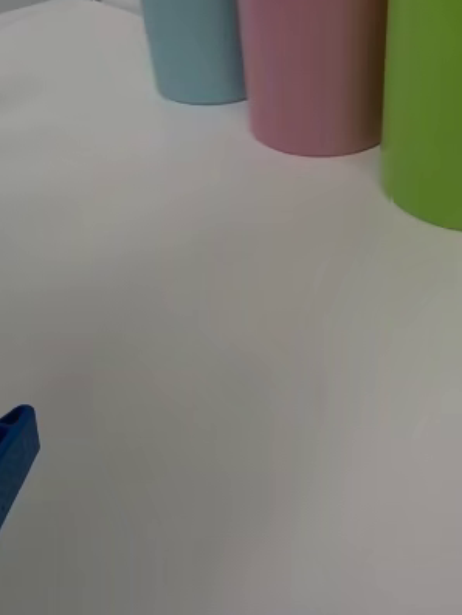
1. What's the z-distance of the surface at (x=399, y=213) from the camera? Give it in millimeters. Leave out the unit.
483
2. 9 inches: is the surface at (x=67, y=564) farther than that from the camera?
Yep
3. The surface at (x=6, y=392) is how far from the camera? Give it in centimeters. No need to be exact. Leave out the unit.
38
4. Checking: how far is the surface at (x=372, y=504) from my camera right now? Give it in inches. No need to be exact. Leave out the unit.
12
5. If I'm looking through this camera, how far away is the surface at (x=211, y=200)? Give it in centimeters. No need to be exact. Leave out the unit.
52
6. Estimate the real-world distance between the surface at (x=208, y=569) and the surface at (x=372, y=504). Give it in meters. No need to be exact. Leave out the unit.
0.08
